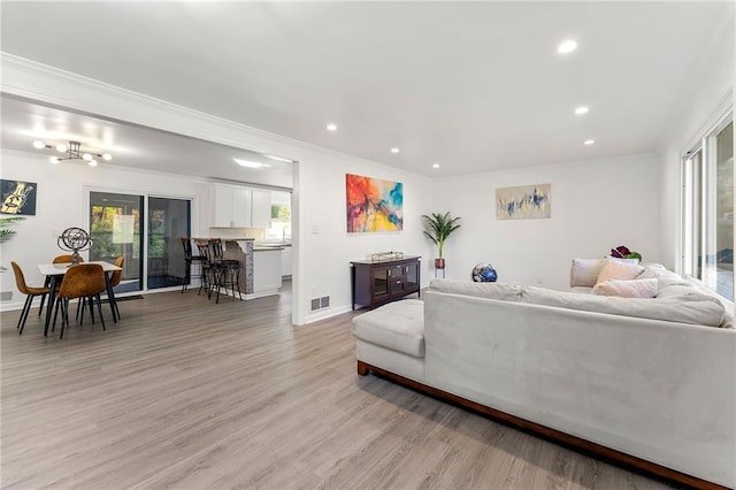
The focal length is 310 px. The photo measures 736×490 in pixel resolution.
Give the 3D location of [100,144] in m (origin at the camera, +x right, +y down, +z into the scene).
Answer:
(-3.83, -1.44, 4.45)

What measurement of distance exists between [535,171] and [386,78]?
4.49 m

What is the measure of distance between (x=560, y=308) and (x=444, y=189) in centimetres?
550

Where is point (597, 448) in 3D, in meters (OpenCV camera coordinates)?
(1.23, 1.09, 1.66)

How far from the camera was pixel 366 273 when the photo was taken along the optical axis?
4.89 m

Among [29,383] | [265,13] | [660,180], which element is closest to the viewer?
[265,13]

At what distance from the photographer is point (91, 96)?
2.53 m

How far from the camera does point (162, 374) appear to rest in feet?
8.98

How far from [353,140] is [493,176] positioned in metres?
3.48

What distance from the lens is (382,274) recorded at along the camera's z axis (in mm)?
5094

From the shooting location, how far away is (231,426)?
6.59 ft

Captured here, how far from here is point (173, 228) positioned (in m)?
6.80

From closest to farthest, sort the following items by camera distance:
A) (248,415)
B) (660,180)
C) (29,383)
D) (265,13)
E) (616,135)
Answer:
(265,13) < (248,415) < (29,383) < (616,135) < (660,180)

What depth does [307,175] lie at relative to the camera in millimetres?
4383

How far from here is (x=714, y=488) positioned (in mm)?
1404

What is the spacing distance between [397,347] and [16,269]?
16.1 feet

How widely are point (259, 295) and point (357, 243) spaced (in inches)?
96.3

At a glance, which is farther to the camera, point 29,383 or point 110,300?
point 110,300

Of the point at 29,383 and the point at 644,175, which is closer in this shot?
the point at 29,383

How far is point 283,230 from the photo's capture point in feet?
29.7

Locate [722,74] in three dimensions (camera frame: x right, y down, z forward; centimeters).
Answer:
(234, -113, 205)

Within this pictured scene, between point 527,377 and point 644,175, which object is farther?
point 644,175

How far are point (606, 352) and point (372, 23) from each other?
224cm
